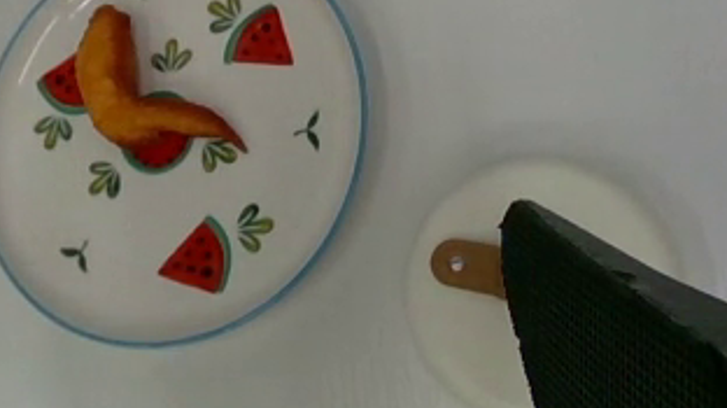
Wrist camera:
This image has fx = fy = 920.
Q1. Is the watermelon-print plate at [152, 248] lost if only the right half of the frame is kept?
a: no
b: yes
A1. b

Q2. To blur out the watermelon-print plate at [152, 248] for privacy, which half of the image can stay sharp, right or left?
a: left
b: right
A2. b

